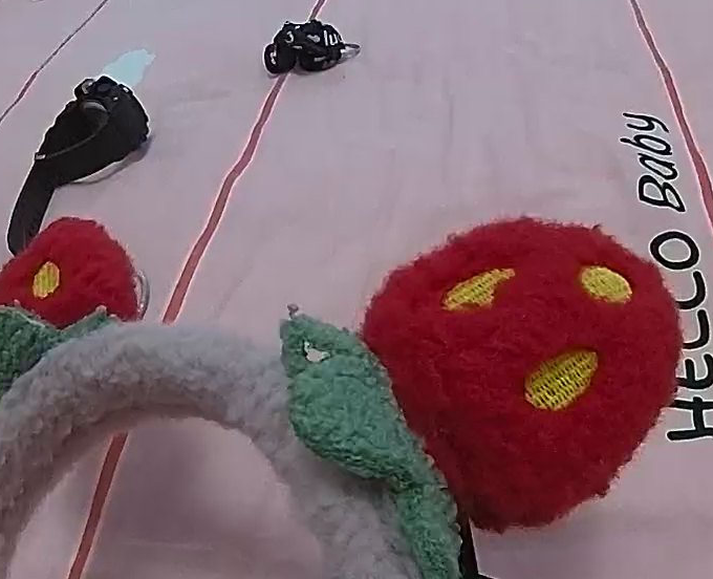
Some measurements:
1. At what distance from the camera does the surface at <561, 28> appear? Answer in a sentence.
The estimated depth of the surface at <561, 28> from the camera is 0.409 m.
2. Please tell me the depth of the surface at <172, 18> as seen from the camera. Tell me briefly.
The surface at <172, 18> is at a depth of 0.524 m.
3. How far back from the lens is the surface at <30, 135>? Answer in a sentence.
The camera's distance to the surface at <30, 135> comes out to 0.425 m.
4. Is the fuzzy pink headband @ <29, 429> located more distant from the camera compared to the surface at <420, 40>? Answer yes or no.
No.
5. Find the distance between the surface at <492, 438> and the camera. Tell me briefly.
The camera depth at the surface at <492, 438> is 0.094 m.
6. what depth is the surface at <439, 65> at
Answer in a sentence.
The surface at <439, 65> lies at roughly 0.390 m from the camera.
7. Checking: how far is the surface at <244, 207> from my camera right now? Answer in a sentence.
The camera's distance to the surface at <244, 207> comes out to 0.318 m.
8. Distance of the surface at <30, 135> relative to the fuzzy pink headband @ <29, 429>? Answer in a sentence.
The 3D distance between the fuzzy pink headband @ <29, 429> and the surface at <30, 135> comes to 0.374 m.
